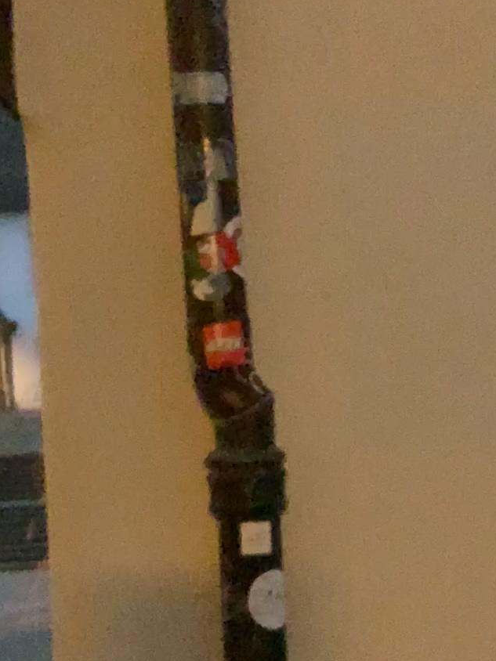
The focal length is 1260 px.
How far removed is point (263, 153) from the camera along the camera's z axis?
2.08 m

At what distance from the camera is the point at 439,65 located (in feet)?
6.86

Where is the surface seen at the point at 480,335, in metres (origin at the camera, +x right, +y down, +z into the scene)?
(0.38, 0.01, 2.07)

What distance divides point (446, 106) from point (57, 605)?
41.0 inches

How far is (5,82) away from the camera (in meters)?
2.09

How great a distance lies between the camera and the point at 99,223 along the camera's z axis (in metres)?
2.07

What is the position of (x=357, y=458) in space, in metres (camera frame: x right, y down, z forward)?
(0.18, 0.21, 2.05)

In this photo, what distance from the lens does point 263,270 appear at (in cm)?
206

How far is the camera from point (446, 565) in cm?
204

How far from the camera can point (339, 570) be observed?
205 centimetres

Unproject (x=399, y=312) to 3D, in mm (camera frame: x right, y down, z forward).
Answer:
(248, -30, 2068)

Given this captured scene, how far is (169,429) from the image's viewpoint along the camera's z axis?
2023 mm

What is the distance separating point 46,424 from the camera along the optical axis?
2091 millimetres
